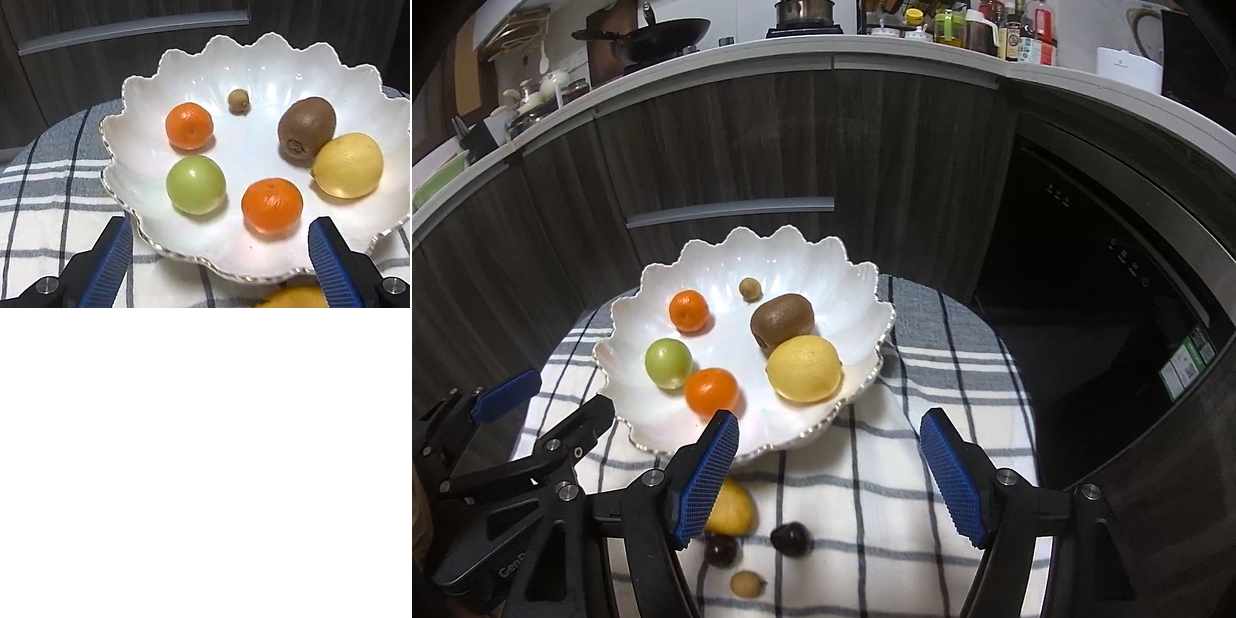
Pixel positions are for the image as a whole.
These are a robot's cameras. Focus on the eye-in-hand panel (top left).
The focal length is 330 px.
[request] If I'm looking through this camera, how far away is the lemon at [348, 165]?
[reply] approx. 24.6 centimetres
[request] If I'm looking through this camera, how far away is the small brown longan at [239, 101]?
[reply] approx. 35.5 centimetres
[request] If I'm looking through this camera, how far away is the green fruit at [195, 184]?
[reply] approx. 24.5 centimetres
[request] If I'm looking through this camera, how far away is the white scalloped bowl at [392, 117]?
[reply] approx. 28.5 centimetres
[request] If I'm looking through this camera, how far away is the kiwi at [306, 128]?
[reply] approx. 27.5 centimetres
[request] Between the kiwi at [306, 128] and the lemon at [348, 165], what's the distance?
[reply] approx. 5.0 centimetres
